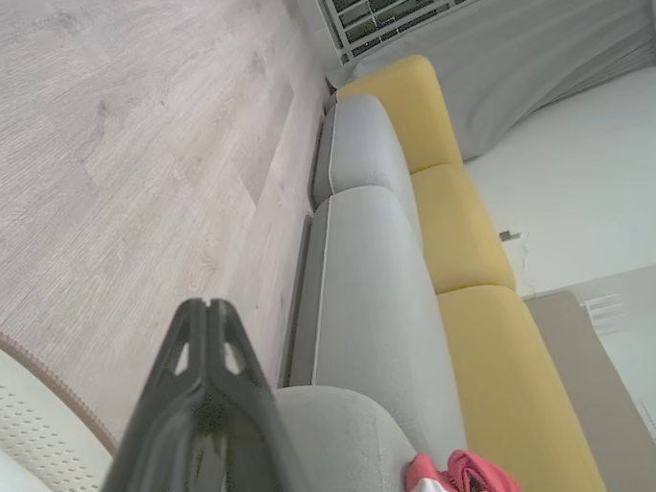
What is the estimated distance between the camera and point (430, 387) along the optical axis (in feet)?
3.84

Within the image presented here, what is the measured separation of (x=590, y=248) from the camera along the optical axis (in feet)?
8.56

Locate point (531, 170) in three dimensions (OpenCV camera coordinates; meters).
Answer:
(1.278, -0.487, 3.365)

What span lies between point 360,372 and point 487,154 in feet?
9.86

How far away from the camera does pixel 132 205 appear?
84.0cm

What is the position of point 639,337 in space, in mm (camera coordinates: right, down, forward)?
(1409, 425, 2466)

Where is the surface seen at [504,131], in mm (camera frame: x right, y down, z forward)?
(1262, -846, 3804)

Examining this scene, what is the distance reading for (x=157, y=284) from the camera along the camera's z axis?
2.757 ft

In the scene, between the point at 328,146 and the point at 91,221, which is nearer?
the point at 91,221

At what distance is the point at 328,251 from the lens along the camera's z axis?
5.325ft

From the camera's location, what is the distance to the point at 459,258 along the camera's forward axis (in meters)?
2.31

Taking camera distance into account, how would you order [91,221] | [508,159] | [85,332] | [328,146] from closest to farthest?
1. [85,332]
2. [91,221]
3. [328,146]
4. [508,159]

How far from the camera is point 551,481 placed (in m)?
1.39

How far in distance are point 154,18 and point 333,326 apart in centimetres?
94.9

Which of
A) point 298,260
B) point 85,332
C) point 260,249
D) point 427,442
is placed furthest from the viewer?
point 298,260

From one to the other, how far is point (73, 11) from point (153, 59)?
26.7cm

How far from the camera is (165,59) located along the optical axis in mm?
1159

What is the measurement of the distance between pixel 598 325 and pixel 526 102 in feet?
6.04

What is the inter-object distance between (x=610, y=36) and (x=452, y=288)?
2.50 meters

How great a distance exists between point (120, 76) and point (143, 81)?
3.40 inches

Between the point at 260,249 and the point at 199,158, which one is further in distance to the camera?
the point at 260,249

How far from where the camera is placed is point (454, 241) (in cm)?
244.6

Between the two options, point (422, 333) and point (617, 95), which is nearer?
point (422, 333)
